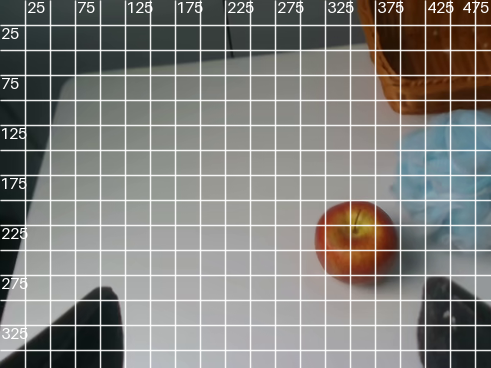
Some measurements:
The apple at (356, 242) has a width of 7.4 centimetres.
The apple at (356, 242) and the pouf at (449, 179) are 10.2 centimetres apart.
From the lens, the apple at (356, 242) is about 42.6 centimetres away.
